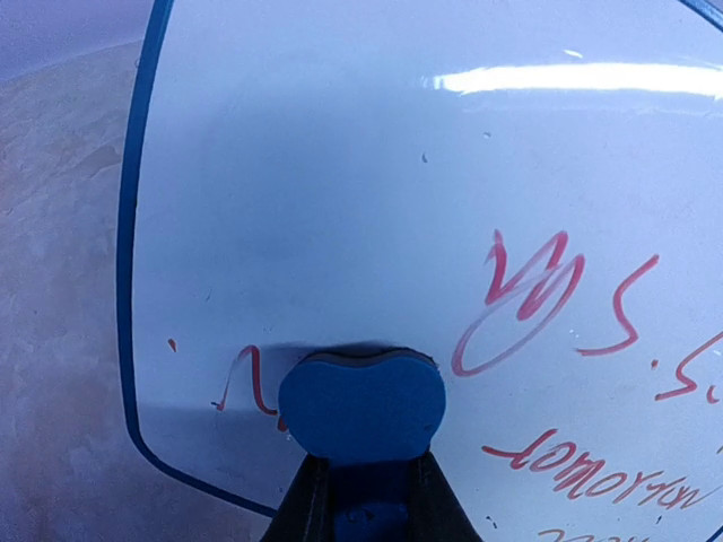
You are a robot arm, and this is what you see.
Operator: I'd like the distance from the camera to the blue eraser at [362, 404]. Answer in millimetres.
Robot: The camera is 84 mm from the blue eraser at [362, 404].
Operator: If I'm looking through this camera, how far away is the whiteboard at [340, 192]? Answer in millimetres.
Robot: It's 92 mm away.
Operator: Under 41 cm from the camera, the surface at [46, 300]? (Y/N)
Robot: Y.
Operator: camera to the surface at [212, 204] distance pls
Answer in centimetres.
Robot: The surface at [212, 204] sits about 10.0 cm away.
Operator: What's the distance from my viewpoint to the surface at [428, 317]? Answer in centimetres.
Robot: 9.9 cm or so.
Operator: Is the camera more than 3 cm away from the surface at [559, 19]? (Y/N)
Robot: Y.
